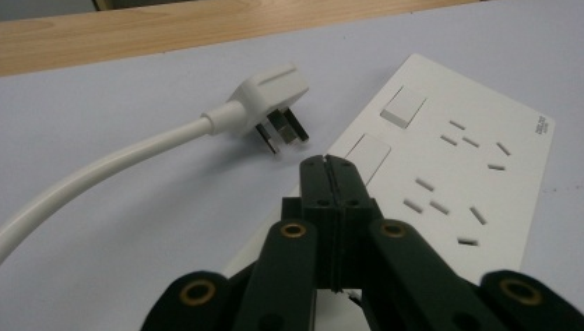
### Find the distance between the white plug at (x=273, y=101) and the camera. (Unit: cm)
~13.3 cm.

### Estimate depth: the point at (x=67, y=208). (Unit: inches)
~5.2 in.

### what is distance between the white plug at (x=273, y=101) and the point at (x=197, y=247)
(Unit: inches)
~2.8 in.

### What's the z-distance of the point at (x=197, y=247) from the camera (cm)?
~12.8 cm.

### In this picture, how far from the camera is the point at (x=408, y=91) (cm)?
~15.8 cm.

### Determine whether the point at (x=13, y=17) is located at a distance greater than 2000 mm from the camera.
No.

